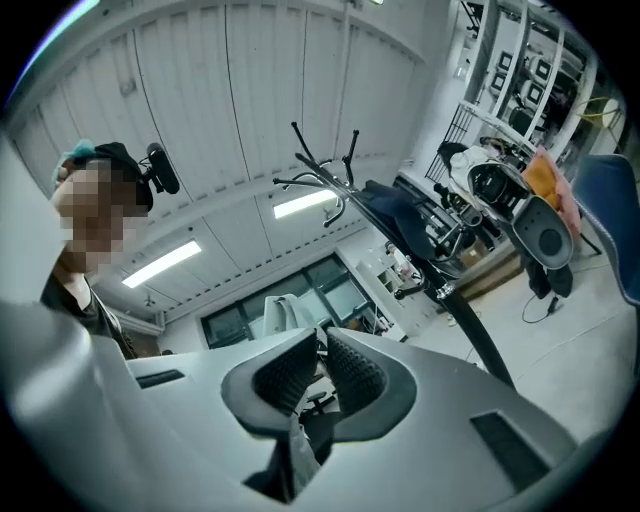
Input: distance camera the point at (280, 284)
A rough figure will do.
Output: 350 centimetres
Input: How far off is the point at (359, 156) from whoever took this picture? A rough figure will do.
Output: 233 centimetres
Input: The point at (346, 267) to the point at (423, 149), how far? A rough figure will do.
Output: 567 centimetres
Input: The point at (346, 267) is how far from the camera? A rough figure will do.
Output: 388 centimetres
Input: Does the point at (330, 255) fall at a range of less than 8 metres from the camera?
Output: yes
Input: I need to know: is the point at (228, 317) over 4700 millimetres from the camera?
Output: no
